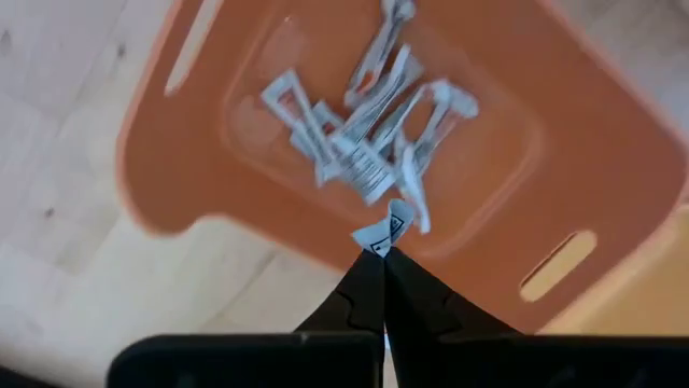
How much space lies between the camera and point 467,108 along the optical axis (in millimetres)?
189

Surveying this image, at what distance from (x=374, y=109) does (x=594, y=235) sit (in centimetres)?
12.9

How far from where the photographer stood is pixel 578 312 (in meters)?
0.277

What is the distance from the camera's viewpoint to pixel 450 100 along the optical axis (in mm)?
186

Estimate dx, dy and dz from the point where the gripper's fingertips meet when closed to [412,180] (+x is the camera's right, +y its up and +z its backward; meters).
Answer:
(0.027, 0.029, -0.088)

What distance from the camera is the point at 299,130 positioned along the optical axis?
18.8 cm

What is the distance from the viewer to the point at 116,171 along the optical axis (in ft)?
0.374

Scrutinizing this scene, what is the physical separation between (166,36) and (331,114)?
0.284 feet

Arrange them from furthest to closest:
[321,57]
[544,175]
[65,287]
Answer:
[65,287] > [544,175] > [321,57]

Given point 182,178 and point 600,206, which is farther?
point 600,206

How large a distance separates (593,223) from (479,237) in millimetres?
66

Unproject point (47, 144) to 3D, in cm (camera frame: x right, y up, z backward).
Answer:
(-16.2, 2.9, -18.7)

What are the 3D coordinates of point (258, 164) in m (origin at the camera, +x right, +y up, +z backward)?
(-0.050, 0.019, -0.196)

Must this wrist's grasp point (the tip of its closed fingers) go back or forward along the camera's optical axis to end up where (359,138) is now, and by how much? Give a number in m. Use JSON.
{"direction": "forward", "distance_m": 0.080}

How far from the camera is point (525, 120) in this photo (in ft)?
0.649

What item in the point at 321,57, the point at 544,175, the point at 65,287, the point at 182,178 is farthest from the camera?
the point at 65,287

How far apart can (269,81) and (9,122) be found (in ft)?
0.451

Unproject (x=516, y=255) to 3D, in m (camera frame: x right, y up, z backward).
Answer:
(0.100, -0.034, -0.205)

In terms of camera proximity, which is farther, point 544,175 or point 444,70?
point 544,175

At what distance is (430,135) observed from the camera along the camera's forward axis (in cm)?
19.3

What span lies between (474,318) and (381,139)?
0.456 ft

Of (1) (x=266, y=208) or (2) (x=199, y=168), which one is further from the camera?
(1) (x=266, y=208)

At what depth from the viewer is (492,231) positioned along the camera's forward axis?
223mm

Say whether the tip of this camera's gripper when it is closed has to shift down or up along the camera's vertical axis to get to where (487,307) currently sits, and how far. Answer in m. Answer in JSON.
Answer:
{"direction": "down", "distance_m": 0.045}

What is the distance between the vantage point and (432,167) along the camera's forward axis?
0.207 metres

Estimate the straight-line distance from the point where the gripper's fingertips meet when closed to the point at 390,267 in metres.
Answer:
0.021

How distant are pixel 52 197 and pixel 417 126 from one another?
21.5 centimetres
